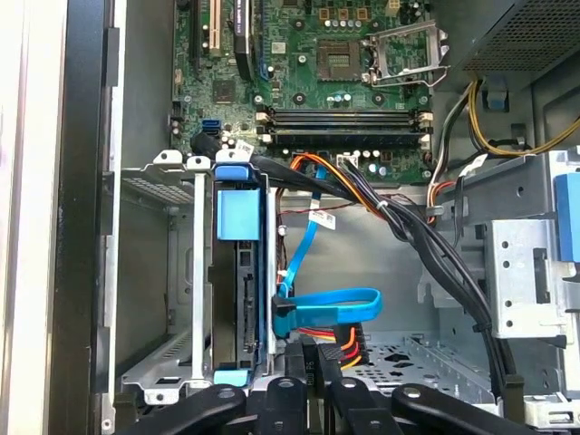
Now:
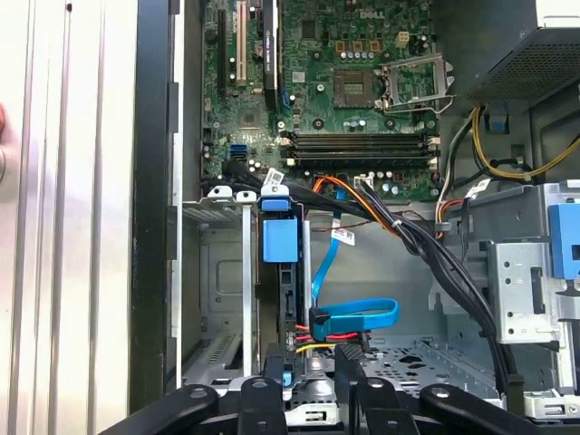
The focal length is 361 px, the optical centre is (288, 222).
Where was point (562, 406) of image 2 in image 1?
[570, 413]
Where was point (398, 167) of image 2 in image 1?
[386, 145]
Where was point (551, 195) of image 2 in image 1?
[558, 164]
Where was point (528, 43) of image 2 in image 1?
out of view
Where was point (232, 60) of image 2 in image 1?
[205, 27]
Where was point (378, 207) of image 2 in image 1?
[361, 186]
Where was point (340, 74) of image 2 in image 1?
[324, 45]
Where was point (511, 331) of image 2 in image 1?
[510, 323]
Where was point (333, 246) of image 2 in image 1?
[311, 230]
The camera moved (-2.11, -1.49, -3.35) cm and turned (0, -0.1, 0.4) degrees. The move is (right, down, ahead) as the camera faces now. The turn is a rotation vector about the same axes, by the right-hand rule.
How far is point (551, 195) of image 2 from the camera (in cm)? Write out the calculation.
In image 1: (558, 164)
Lens distortion: small
With the camera's turn undone = (558, 164) rotated by (0, 0.1, -0.4) degrees = (559, 162)
Parallax in y = 162 − 195 = -33 px
Pixels from centre = 162 − 222 = -60 px
Depth = (focal length × move down − pixels from centre × move ahead) ÷ parallax = (361 × (-1.49) − (-60) × (-3.35)) ÷ (-33) = (-537.89 − 201) ÷ (-33) = -738.89 ÷ (-33) = 22.4 cm
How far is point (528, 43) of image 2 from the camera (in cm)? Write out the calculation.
In image 1: out of view, so can't triangulate
Depth ≈ 25.4 cm
